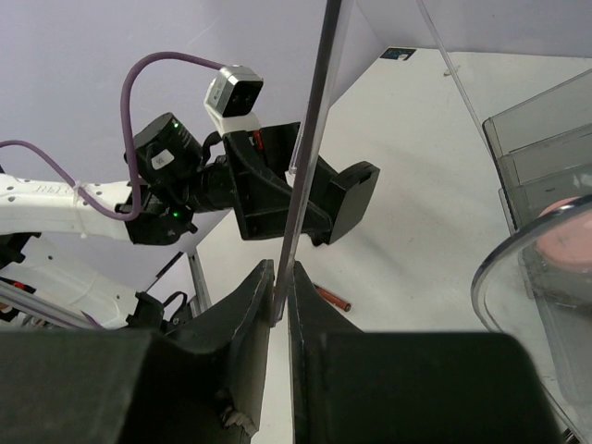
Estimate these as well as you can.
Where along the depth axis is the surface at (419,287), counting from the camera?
Approx. 0.46 m

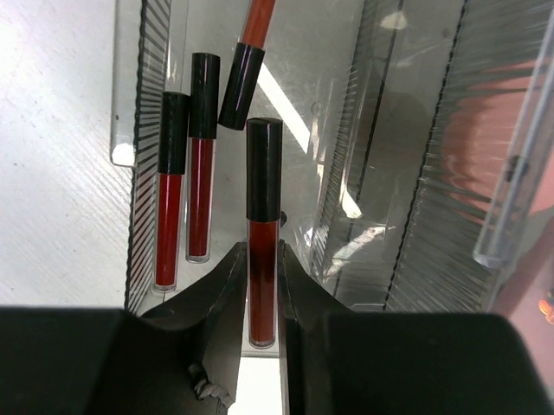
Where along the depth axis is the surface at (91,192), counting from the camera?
Approx. 0.22 m

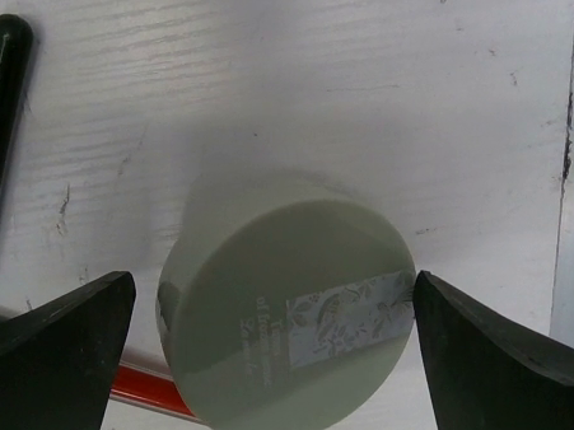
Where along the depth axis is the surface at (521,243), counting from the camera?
Approx. 0.18 m

